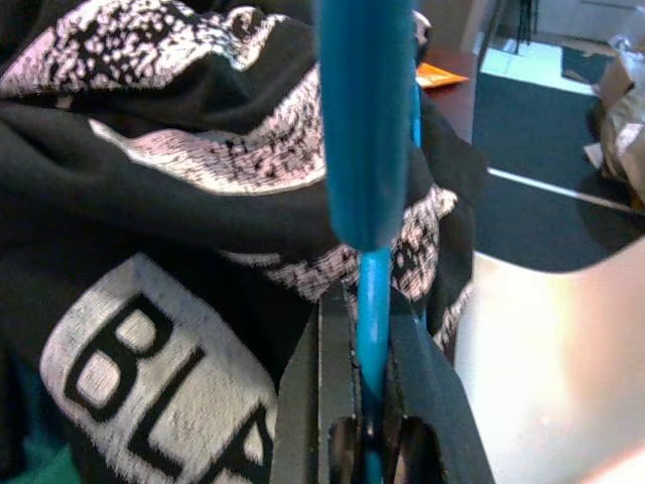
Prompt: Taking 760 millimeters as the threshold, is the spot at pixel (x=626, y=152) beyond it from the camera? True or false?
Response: True

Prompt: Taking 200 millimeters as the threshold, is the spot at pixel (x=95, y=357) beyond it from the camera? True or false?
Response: False

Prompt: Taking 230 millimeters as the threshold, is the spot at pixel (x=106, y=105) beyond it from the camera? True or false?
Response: False

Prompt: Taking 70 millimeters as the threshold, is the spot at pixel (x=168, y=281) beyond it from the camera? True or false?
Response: True

